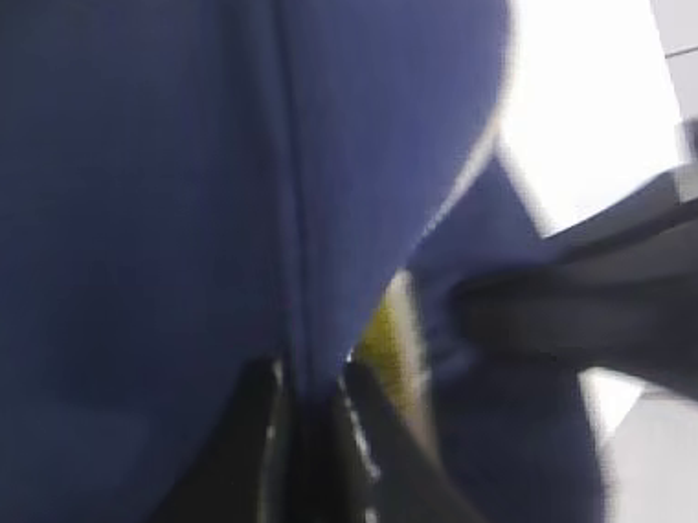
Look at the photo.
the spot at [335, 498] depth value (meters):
0.10
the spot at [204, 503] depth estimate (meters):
0.08
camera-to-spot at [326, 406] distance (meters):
0.10
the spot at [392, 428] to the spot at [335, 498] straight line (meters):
0.01
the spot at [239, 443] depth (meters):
0.09
